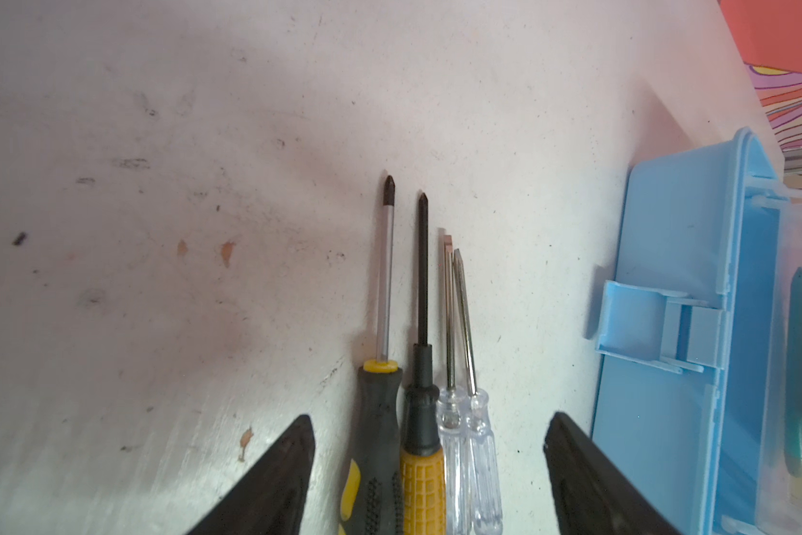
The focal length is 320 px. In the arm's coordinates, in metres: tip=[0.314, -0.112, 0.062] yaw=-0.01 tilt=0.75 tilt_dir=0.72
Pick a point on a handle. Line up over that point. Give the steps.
Handle: pixel (372, 494)
Spot straight below the gripper: (367, 391)
Error right in the picture ≈ -0.001 m
Error up in the picture ≈ -0.034 m
Picture right, in the arm's axes = (cos(yaw), sin(yaw)) = (cos(-0.01), sin(-0.01)) = (1.000, -0.010)
Picture up, in the arm's axes = (-sin(yaw), cos(yaw)) = (0.010, 1.000)
Move = error right × picture right + error up × picture up = -0.001 × (1.000, -0.010) + (-0.034) × (0.010, 1.000) = (-0.001, -0.034) m
Target = tip + move = (0.314, -0.112) + (-0.001, -0.034) = (0.313, -0.146) m
Length of the move = √((-0.001)² + (-0.034)²) = 0.034 m
Lined up already (within 0.02 m)? 0.034 ≥ 0.02, so no
